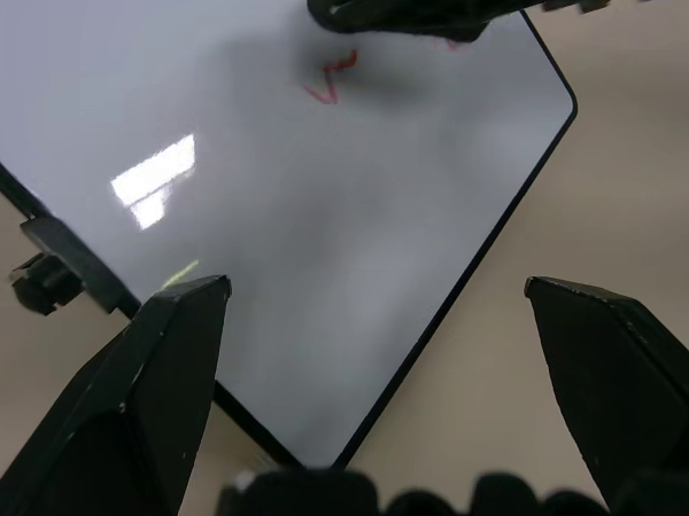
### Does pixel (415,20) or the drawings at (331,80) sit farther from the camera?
It would be the drawings at (331,80).

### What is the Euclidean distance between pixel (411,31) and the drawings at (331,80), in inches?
About 1.7 in apart.

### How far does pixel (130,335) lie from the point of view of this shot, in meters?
The depth is 0.069 m.

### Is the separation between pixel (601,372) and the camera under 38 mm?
No.

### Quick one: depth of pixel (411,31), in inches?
5.3 in or so.

